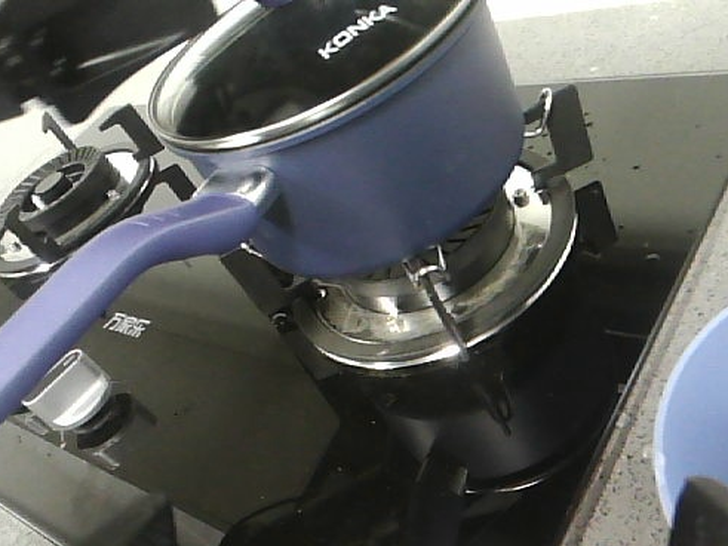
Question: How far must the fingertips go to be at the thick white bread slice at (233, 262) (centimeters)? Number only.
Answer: No thick white bread slice visible.

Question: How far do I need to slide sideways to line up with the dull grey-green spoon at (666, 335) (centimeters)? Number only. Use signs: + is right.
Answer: Not in view.

Question: Locate the dark blue pot with one point.
Answer: (371, 140)

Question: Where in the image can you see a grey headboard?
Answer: No grey headboard in view.

